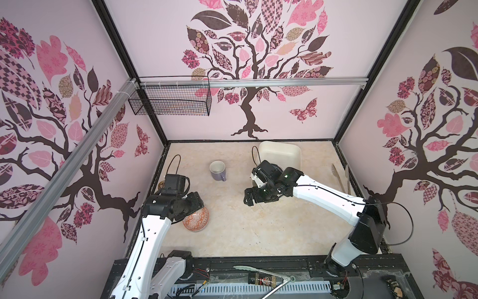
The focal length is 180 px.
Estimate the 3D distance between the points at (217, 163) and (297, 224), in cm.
51.6
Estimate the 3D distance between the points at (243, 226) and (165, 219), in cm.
48.8
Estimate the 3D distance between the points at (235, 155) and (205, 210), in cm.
42.7
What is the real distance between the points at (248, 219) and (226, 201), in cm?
15.3
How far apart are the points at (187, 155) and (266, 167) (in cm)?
70.0
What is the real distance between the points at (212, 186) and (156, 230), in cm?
57.3
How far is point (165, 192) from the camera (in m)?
0.55
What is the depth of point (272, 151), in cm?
114.9
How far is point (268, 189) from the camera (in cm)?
64.7
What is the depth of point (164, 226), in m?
0.47
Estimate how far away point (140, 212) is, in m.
0.97
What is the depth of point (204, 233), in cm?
85.2
